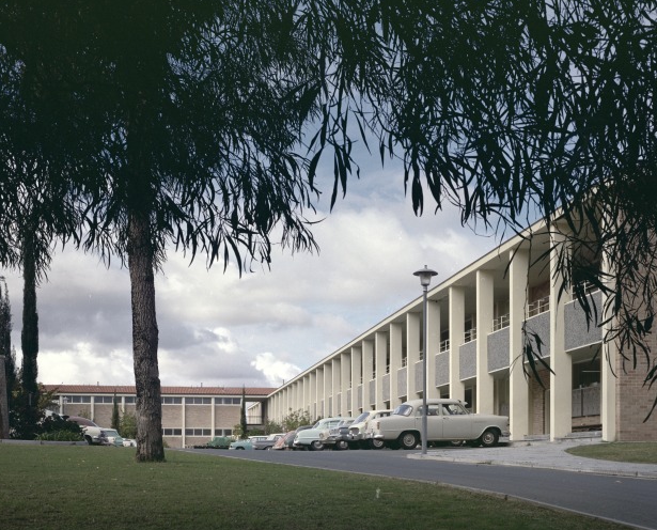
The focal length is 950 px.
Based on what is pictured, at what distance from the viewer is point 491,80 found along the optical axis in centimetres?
652

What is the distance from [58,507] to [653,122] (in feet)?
19.7

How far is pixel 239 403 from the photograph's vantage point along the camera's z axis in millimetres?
16446

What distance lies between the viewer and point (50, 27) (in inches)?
267

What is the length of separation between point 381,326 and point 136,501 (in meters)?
3.50

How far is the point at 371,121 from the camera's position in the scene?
6658 millimetres

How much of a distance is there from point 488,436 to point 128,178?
22.8 meters

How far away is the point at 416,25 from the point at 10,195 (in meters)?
3.23

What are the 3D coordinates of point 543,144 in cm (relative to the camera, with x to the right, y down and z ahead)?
(146, -82, 644)

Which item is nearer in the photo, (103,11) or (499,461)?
(103,11)

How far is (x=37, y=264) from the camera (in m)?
7.08

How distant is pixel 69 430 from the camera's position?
18960 millimetres

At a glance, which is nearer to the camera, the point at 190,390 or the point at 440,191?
the point at 440,191

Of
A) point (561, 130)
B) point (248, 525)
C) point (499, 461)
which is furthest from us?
point (499, 461)

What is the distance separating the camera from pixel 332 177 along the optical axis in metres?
6.68

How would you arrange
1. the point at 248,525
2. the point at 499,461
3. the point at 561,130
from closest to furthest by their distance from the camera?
the point at 561,130, the point at 248,525, the point at 499,461

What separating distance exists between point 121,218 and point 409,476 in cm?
1037

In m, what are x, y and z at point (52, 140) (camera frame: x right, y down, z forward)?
(-1.98, -0.89, 6.75)

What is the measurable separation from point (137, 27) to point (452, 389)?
10453 mm

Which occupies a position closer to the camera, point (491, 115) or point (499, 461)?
point (491, 115)

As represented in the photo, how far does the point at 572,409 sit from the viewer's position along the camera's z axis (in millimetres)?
27819

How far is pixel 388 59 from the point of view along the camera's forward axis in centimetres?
663

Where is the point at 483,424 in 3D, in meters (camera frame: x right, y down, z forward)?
(4.58, 4.73, 28.09)
